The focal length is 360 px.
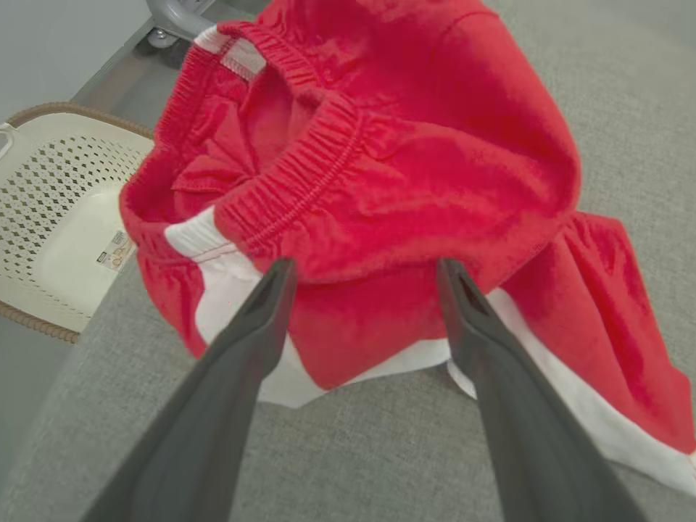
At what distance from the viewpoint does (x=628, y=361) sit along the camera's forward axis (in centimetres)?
12.1

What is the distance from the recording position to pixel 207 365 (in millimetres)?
70

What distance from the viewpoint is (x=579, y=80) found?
0.721 feet

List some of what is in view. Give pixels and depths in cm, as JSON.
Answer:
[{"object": "basket", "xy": [23, 203], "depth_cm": 45.6}]

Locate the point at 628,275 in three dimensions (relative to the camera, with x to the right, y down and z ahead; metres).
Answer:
(0.117, 0.006, 0.141)

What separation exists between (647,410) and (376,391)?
9.5cm

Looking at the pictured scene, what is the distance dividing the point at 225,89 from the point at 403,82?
0.365ft

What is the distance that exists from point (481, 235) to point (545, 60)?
0.196m

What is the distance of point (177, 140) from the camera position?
7.38 inches

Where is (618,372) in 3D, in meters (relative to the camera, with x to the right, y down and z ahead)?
(0.087, 0.036, 0.110)

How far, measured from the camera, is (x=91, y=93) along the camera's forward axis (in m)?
0.516

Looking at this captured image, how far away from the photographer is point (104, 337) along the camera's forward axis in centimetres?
16.5

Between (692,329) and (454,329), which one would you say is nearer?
(454,329)

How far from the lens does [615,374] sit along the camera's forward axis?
11.0cm

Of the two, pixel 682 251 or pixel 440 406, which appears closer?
pixel 440 406

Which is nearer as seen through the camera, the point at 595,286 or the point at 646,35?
the point at 595,286

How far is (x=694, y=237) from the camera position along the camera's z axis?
0.178m

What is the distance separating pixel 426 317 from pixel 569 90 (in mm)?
201
